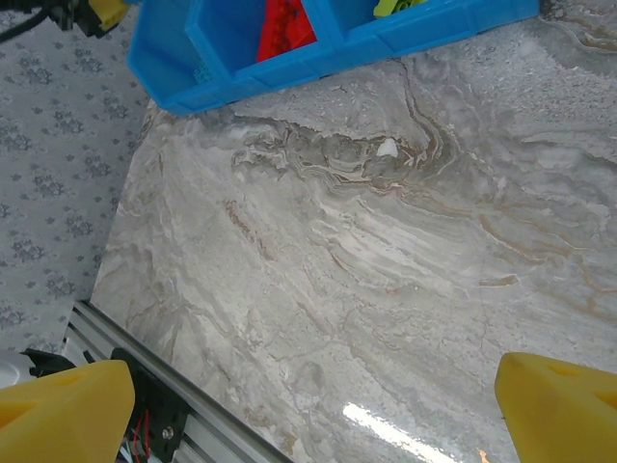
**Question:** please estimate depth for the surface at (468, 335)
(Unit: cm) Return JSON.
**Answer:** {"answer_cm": 26.4}

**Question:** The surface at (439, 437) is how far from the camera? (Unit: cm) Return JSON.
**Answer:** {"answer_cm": 26.2}

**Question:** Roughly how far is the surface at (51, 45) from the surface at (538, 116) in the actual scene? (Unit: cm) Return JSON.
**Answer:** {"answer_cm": 72.9}

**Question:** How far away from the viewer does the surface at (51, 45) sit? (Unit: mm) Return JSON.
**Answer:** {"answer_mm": 621}

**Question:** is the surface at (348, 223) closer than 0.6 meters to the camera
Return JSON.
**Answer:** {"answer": true}

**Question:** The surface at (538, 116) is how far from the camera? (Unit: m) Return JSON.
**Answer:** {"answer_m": 0.266}

